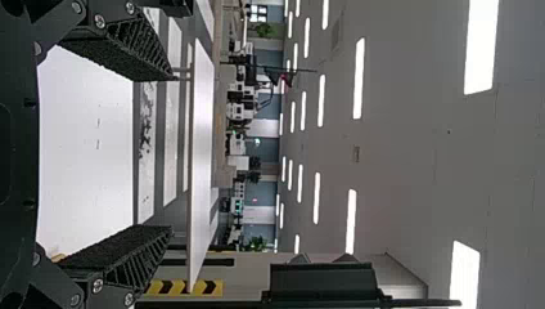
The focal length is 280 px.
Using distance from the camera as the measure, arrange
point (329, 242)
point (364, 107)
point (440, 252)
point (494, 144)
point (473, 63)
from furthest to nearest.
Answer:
point (329, 242) > point (364, 107) > point (440, 252) > point (473, 63) > point (494, 144)

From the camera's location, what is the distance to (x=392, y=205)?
3279 millimetres

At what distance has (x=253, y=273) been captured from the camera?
274.8 centimetres

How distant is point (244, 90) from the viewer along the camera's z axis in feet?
32.89

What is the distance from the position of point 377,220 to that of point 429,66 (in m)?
1.99

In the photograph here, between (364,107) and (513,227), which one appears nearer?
(513,227)

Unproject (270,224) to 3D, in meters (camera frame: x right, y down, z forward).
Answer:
(-0.086, 3.028, 11.819)

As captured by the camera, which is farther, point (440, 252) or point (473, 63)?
point (440, 252)

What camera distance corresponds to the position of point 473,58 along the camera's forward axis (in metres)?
2.13

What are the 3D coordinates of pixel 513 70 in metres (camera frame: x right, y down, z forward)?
(1.561, -0.538, 1.790)

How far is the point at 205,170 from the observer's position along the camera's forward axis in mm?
1611

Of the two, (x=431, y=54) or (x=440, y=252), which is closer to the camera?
(x=440, y=252)

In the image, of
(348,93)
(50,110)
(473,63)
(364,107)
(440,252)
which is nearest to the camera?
(50,110)

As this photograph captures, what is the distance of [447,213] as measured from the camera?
2.35m

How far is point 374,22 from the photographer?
13.293 ft

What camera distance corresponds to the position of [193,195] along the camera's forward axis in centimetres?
132.5

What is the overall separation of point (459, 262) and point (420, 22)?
2332mm

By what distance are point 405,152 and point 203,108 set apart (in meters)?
2.42

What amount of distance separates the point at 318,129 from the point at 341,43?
2.28 metres

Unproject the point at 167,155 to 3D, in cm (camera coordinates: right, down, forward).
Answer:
(-125.5, 2.4, 333.5)

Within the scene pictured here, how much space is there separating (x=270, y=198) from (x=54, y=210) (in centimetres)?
1160.9

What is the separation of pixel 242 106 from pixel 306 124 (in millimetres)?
2452

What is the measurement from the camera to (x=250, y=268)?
111.16 inches
